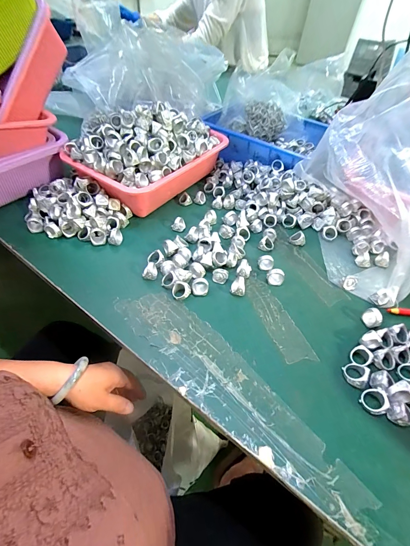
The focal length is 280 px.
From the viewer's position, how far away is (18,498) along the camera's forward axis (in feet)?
0.591

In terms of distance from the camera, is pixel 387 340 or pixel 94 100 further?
pixel 94 100

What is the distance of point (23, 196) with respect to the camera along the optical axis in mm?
539

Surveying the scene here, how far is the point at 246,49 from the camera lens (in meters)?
1.200

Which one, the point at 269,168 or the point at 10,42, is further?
the point at 269,168

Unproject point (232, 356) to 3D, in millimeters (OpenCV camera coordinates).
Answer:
(36, 108, 360)

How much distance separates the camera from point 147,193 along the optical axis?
1.537ft

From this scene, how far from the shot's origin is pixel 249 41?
1.172 metres

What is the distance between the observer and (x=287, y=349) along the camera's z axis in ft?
1.213

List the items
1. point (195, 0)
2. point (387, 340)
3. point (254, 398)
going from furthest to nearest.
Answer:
point (195, 0)
point (387, 340)
point (254, 398)

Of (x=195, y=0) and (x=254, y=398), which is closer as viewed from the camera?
(x=254, y=398)

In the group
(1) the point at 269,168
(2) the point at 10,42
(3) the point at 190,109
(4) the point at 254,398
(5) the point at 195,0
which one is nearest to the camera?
(4) the point at 254,398

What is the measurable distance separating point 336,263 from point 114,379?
0.403 metres

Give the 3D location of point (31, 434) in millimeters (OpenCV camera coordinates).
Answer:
(-135, 125, 217)

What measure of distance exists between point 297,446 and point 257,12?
140.7 cm

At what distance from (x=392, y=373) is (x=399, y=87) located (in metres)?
0.404

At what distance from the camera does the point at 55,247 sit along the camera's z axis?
1.549 ft

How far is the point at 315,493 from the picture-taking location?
0.271 metres

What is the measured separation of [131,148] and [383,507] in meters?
0.568

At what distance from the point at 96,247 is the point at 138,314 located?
0.157 meters

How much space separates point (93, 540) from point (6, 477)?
0.235 feet

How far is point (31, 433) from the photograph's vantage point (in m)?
0.218

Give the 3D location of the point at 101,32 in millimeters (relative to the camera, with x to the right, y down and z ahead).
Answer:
(-336, -783, 907)
